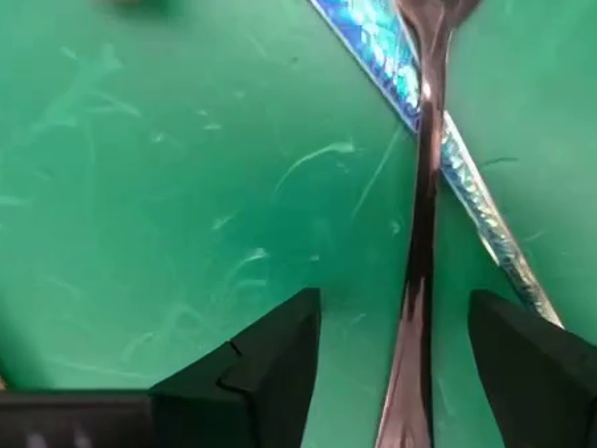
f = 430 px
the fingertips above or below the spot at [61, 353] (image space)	above
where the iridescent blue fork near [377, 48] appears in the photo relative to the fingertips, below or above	above
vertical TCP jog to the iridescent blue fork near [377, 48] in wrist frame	up: 6 centimeters
